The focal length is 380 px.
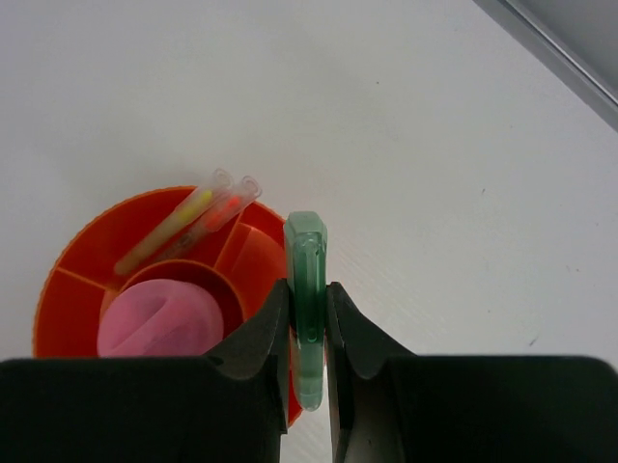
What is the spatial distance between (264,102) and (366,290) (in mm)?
178

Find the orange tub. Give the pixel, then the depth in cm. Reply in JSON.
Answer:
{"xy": [71, 264], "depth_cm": 19.9}

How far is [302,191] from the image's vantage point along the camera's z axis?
0.311m

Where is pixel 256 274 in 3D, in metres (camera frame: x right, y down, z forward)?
(-0.038, 0.024, 0.243)

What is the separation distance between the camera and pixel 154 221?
21.7 centimetres

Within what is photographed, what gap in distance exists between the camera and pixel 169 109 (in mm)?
307

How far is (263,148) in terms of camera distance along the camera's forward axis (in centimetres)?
31.3

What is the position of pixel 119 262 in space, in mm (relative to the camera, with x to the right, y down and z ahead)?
(-113, 15, 217)

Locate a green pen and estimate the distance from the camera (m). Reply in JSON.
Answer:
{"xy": [308, 241], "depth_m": 0.123}

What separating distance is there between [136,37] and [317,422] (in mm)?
342

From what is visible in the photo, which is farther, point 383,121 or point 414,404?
point 383,121

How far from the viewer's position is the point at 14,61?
0.297 meters

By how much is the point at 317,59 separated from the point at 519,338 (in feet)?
0.967

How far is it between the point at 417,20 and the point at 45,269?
1.244ft

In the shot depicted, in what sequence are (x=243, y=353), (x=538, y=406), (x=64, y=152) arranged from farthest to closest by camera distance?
(x=64, y=152)
(x=243, y=353)
(x=538, y=406)

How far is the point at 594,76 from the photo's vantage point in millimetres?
391

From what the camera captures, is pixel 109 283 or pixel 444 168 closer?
pixel 109 283

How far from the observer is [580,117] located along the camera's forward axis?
361mm

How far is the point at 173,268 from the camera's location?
16.8 cm
